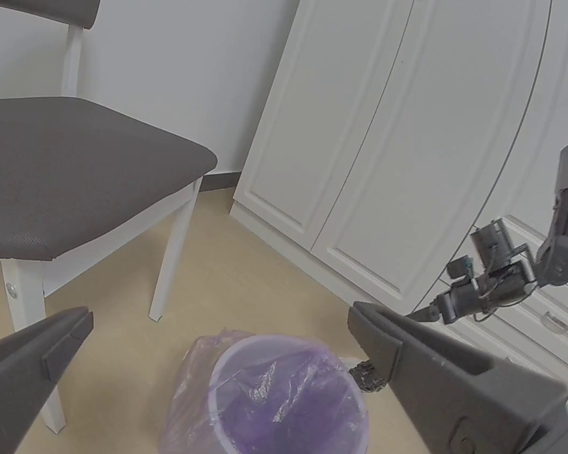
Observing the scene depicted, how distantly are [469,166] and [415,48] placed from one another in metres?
0.366

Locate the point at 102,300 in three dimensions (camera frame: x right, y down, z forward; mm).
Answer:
(-424, 195, 582)

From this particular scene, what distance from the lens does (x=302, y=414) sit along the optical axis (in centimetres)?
40.6

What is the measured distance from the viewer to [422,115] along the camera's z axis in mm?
750

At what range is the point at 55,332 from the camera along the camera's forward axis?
0.212 feet

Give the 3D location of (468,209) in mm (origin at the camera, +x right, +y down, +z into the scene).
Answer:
(524, -30, 749)

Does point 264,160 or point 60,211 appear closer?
point 60,211

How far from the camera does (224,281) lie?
85.2 cm

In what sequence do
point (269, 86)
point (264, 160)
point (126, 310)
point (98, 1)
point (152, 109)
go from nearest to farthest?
point (98, 1) → point (126, 310) → point (152, 109) → point (264, 160) → point (269, 86)

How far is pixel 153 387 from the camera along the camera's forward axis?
1.598ft

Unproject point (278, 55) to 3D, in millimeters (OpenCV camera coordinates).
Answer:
(6, -802, 1172)

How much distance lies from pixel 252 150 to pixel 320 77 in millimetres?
383

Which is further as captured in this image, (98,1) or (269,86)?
(269,86)

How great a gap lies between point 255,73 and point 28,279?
47.69 inches

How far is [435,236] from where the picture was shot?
81.3 centimetres

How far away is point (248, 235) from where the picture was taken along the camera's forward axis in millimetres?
1138

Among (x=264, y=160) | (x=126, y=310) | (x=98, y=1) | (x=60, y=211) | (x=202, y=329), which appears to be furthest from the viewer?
(x=264, y=160)

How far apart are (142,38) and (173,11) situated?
0.141m

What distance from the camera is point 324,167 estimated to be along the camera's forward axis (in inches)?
37.04

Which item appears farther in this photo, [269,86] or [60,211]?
[269,86]

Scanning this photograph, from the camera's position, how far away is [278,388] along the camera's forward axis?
39.3cm

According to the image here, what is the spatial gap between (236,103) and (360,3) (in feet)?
2.132

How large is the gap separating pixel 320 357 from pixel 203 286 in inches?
18.05
